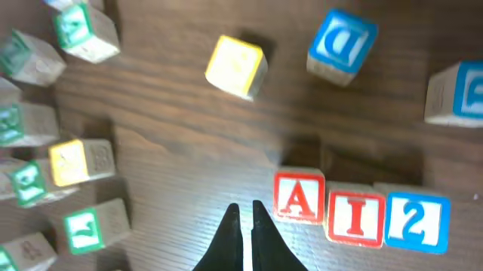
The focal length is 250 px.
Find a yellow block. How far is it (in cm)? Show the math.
Location: (235, 66)
Opposite edges: (210, 55), (263, 77)
Span in the image = √((263 − 210)² + (77 − 55)²) = 57 px
True span ≈ 3.9 cm
Distance = focal length × true span ÷ span in the image = 250 × 3.9 ÷ 57 = 17.1 cm
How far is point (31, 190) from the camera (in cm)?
19.1
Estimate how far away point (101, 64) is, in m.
0.216
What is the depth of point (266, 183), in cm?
17.9
